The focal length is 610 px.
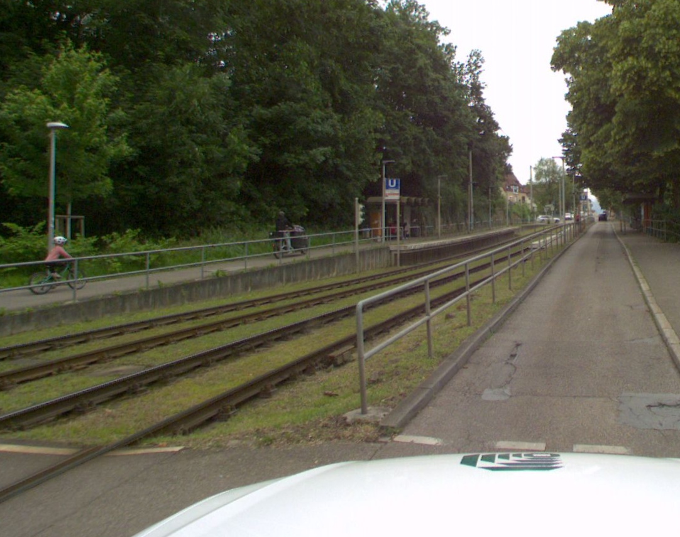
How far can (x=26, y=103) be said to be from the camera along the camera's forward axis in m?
20.7

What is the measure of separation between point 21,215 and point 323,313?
575 inches

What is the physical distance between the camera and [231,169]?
26.2 meters

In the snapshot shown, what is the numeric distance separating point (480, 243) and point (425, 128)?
11156 millimetres

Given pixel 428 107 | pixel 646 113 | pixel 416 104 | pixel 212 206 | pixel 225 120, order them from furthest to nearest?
pixel 428 107 → pixel 416 104 → pixel 225 120 → pixel 212 206 → pixel 646 113

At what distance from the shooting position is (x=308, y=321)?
40.2 ft

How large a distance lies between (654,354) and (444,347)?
2453mm

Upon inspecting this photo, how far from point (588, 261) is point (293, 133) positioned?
16.6m

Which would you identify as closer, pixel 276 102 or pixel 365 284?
pixel 365 284

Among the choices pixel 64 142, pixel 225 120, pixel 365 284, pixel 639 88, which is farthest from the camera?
pixel 225 120

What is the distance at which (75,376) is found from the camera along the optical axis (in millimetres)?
8981

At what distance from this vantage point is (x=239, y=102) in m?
31.0

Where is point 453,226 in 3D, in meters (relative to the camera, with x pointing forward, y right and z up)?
(52.60, 10.09, 3.59)

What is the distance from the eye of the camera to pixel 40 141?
21.0 meters

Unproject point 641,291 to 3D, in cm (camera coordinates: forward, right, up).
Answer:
(1122, 603, -50)

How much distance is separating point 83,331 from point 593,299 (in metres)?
9.54

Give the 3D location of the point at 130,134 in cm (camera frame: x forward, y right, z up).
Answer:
(2440, -710, 486)

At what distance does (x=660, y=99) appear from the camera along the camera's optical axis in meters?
16.8

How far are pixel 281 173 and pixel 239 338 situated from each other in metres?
23.9

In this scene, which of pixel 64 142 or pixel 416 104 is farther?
pixel 416 104

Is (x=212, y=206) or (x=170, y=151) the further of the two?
(x=212, y=206)

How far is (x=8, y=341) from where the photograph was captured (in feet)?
39.7

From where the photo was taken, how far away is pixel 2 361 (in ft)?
34.6
